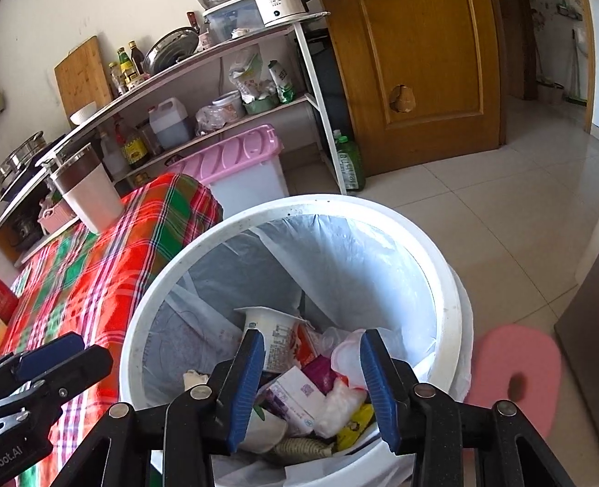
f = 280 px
how far is point (214, 56) from point (509, 67) in real life
1: 32.4 inches
2: 55.2 inches
3: 94.2 inches
4: 160.7 inches
3: 94.2 inches
In this picture, how far from the camera is point (417, 70)?
1: 36.0 inches
2: 164.1 inches
3: 76.8 inches
1: 36.0 inches
Point (113, 469) to point (279, 192), how far?
1: 82.5 inches
2: 176.4 inches
3: 377.0 inches
4: 38.6 inches
4: 38.6 inches
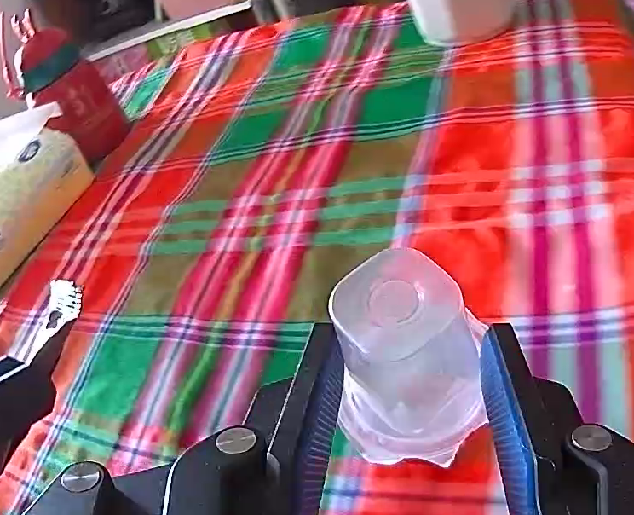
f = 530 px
how far is point (547, 15) from point (158, 3) in real life
1: 41.4 inches
2: 61.1 inches
1: 41.4 inches
In this picture, how far from the camera is point (547, 15)?
1: 12.7 inches
2: 6.8 inches
3: 2.0 inches
4: 3.6 inches
1: 12.7 inches
Point (480, 295) to point (486, 250), how far?
1: 0.9 inches
2: 1.7 inches
1: 0.9 inches
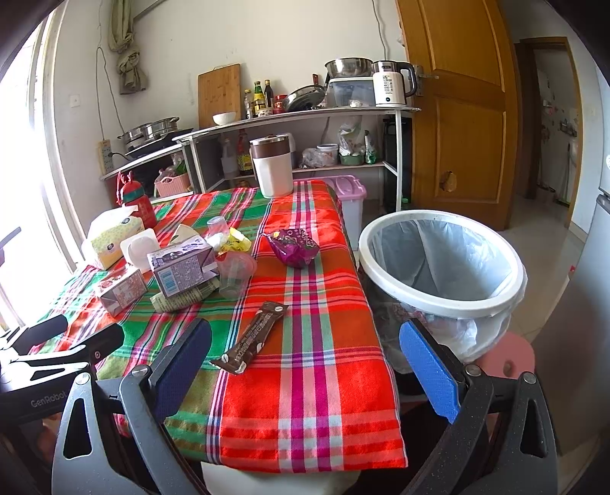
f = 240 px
how far is point (293, 224) from point (219, 76) in real life
1: 30.8 inches
2: 55.7 inches
2: 55.7 inches
In this picture, how far from the camera is point (371, 344)?
1: 10.4 inches
2: 7.1 inches
2: 7.1 inches
Point (203, 379) to point (371, 344), how far?
1: 5.6 inches
2: 1.5 inches
3: 0.8 inches
4: 2.9 inches
1: 5.6 inches
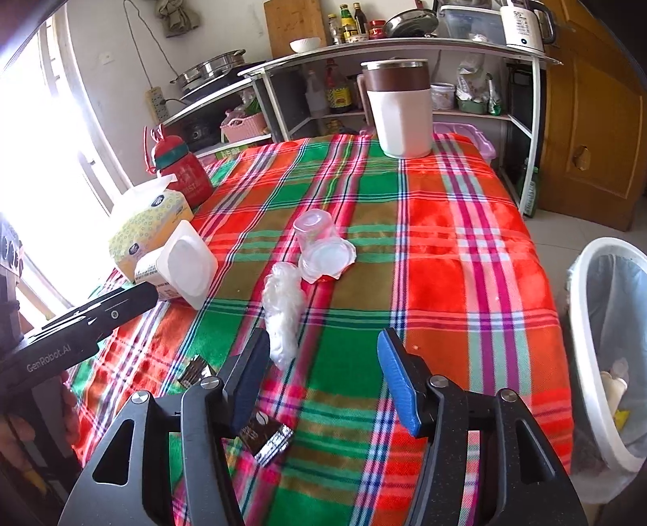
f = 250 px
how far is point (487, 207) from point (298, 81) in real life
1: 87.0 inches
2: 298.8 inches
3: 46.9 inches
4: 161.2 inches
3: 46.9 inches
In this picture, how far from the camera is point (292, 441)?
1: 2.6 inches
2: 4.5 inches
3: 1.4 inches
4: 0.8 inches
2: 4.5 inches
Point (408, 319) to point (487, 230), how far?
1: 1.2 inches
2: 4.4 inches
3: 2.3 inches
2: 4.4 inches
